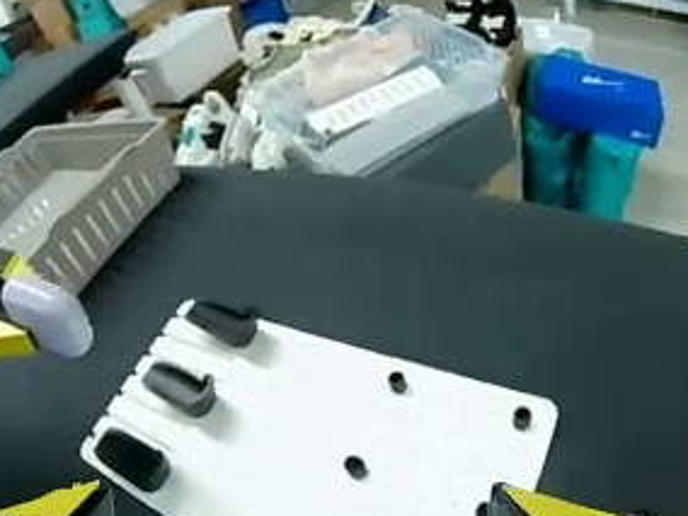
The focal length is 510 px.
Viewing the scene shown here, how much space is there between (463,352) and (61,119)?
1.324 m

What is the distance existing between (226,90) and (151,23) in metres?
1.274

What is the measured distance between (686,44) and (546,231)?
2597 mm

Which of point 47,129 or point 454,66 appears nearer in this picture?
point 47,129

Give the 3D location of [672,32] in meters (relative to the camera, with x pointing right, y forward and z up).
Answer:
(1.796, 2.171, 1.258)

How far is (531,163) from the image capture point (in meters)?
1.320

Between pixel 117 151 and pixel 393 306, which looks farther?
pixel 117 151

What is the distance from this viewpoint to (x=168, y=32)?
1735 millimetres

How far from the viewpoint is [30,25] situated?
296.8 cm

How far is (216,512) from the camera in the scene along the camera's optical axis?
0.275 m

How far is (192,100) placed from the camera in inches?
68.21

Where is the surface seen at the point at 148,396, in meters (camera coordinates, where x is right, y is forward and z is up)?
(-0.145, 0.350, -0.102)

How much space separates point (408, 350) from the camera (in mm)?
340

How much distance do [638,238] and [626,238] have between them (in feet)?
0.036

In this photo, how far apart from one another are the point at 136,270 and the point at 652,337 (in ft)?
1.482

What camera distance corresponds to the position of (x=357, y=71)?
0.947m

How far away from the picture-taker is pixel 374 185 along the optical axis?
1.563ft

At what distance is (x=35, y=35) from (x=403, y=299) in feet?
12.733

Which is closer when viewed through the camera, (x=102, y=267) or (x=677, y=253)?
(x=677, y=253)

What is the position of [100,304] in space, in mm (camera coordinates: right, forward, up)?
(-235, 454, -42)

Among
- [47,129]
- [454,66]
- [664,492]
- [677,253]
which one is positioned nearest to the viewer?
[664,492]

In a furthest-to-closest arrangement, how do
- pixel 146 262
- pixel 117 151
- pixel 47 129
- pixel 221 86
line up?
pixel 221 86 > pixel 47 129 > pixel 117 151 > pixel 146 262

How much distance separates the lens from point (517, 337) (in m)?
0.325
